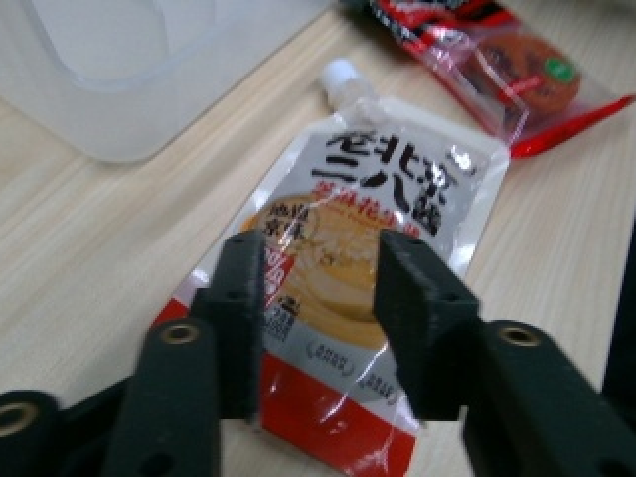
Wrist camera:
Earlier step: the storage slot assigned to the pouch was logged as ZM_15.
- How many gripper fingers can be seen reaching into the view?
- Two black gripper fingers reach into the view.
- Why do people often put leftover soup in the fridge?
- Keeping it cold slows the growth of bacteria, so the soup stays safe to eat for longer.
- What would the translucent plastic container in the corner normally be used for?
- It would normally be used for holding or storing things.
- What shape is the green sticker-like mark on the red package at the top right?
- The green mark is round.
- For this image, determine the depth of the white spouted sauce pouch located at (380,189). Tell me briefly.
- I'd say 17.6 cm.
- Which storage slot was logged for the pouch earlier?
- The pouch was assigned to storage slot ZM_15.
